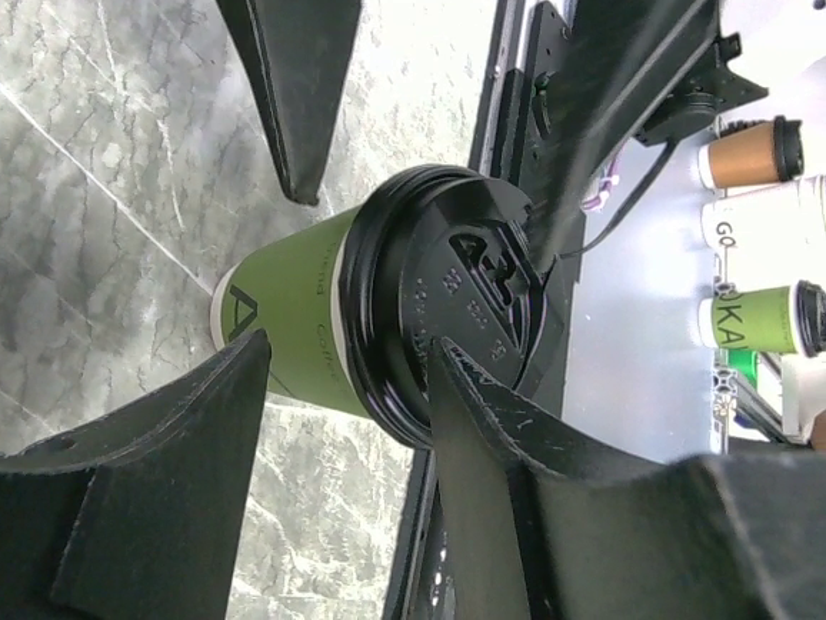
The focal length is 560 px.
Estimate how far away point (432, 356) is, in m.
0.139
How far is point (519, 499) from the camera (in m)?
0.061
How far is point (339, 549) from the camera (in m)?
0.275
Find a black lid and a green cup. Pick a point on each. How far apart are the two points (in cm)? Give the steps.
Black lid: at (788, 130), depth: about 69.7 cm
Green cup: at (775, 320), depth: about 62.8 cm
Offset across the image: about 24.4 cm
Depth offset = 69.7 - 62.8 = 6.9 cm
Total distance = sqrt(offset across the image^2 + depth offset^2) = sqrt(24.4^2 + 6.9^2) = 25.4 cm
